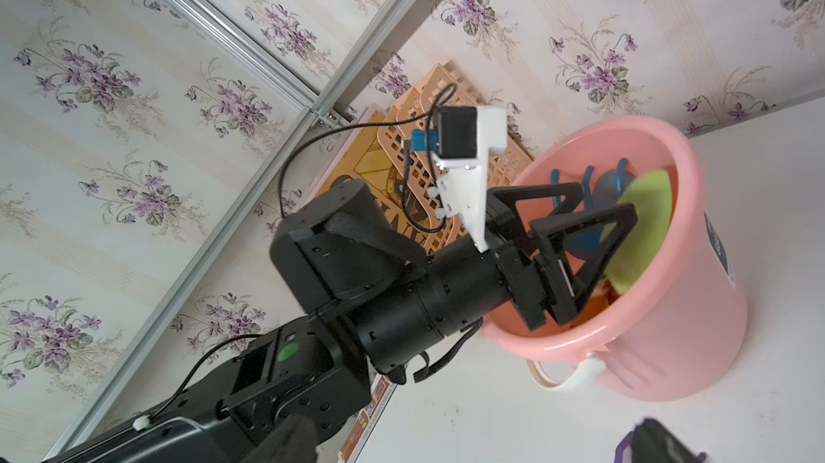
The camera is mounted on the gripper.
How far left/right must the TCP travel to sit in line with the pink bucket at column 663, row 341? Spell it out. Answer: one hundred forty-six millimetres right
How much more forward travel do the fingers need to be level with the pink bucket? Spell it out. Answer: one hundred fifty-two millimetres
